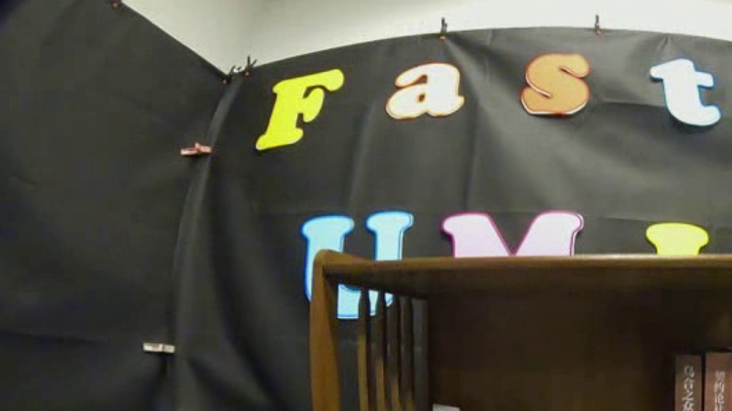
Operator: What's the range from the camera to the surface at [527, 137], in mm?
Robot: It's roughly 1169 millimetres from the lens.
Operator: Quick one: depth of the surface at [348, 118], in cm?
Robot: 140.9 centimetres from the camera.
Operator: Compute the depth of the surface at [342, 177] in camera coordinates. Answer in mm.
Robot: Approximately 1316 millimetres.
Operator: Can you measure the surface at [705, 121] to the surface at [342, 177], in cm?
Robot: My estimate is 104.0 centimetres.
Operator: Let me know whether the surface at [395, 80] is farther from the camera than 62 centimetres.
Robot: yes
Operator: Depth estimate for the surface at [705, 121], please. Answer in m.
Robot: Estimated at 1.007 metres.
